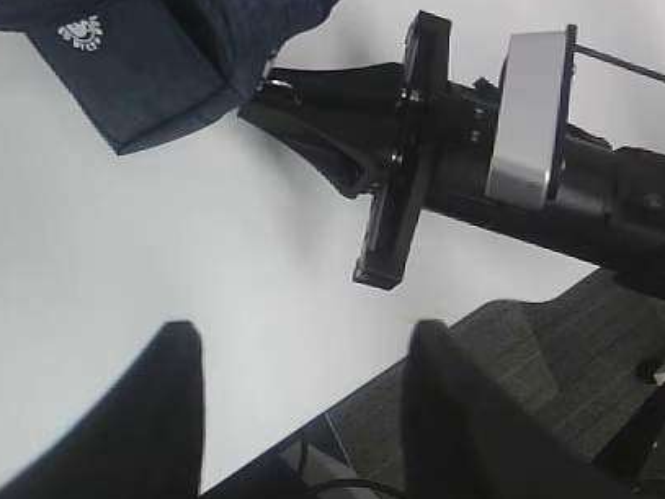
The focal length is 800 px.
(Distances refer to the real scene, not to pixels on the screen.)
Work out how far the point at column 652, row 18 is from the point at column 490, row 436. Just about 65.4 cm.
As seen in the photo, which lies farther from the camera: the point at column 363, row 84 or the point at column 518, row 370? Farther: the point at column 518, row 370
What's the camera depth reading for the point at column 353, row 179? Approximately 38.2 cm.
